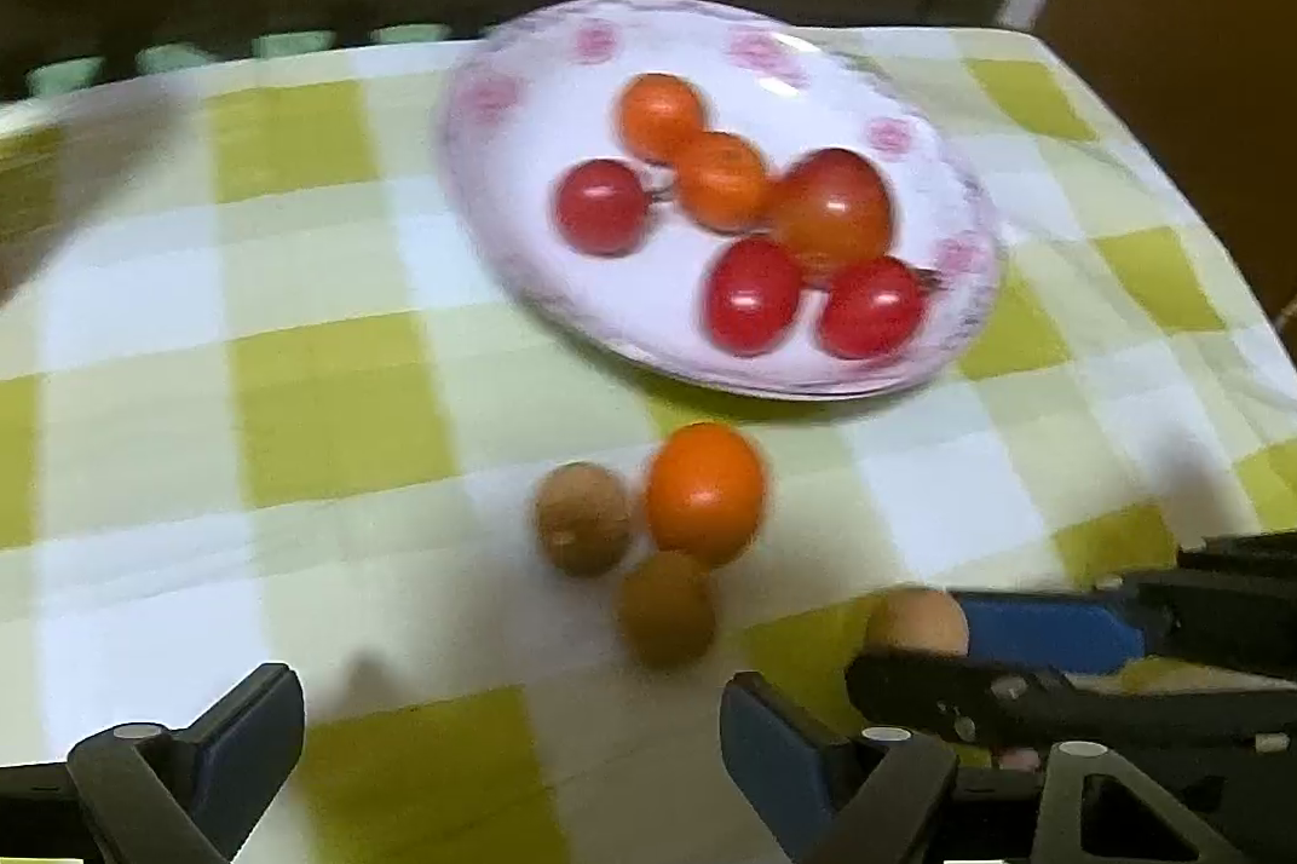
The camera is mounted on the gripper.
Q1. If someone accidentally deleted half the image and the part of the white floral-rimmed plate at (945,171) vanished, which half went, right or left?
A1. right

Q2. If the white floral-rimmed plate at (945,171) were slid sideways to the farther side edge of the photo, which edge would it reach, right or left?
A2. left

